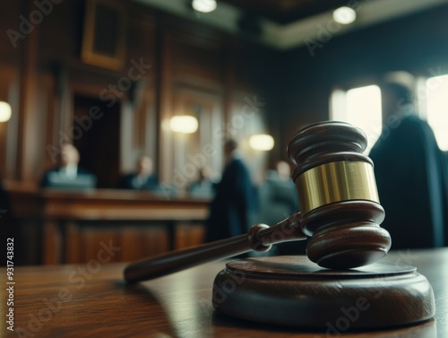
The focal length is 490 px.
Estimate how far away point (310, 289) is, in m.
0.521
